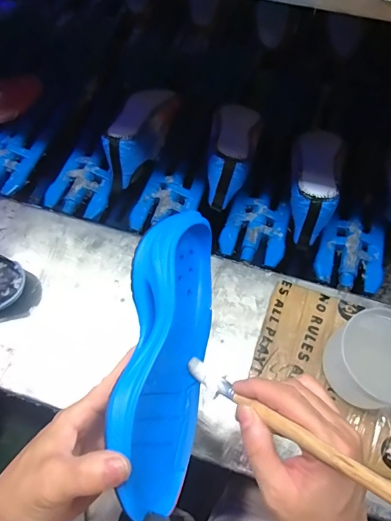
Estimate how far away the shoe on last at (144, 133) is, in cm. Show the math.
Endpoints: (171, 91), (113, 176)
Physical span ≈ 16.3 cm
Span in pixels = √((171 - 113)² + (176 - 91)²) = 103 px
Focal length ≈ 390 px
Depth = focal length × physical span / span in pixels = 390 × 16.3 / 103 = 61.7 cm
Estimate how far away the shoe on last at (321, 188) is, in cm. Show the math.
Endpoints: (319, 129), (309, 245)
Physical span ≈ 17.0 cm
Span in pixels = √((319 - 309)² + (245 - 129)²) = 116 px
Depth = focal length × physical span / span in pixels = 390 × 17.0 / 116 = 57.2 cm
